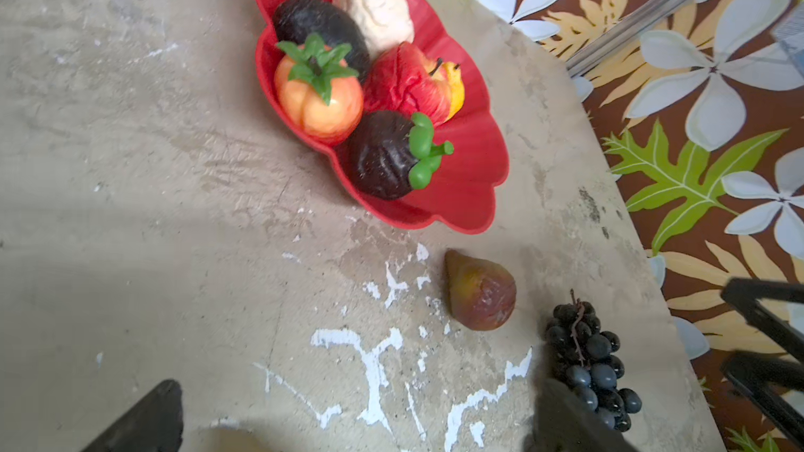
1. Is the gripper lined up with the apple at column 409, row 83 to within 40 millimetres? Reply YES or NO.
NO
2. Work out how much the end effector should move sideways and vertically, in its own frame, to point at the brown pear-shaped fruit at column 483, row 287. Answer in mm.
94 millimetres to the right, then 84 millimetres down
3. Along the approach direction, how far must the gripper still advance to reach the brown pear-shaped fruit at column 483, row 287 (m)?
0.146 metres
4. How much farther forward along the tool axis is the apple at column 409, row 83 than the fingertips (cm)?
21.3 centimetres
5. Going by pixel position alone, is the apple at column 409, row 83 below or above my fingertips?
above
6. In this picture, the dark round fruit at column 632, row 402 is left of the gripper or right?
right
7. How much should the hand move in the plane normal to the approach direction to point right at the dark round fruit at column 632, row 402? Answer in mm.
235 millimetres to the right, then 192 millimetres down
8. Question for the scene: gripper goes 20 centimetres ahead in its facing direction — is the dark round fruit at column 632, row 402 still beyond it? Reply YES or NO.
NO
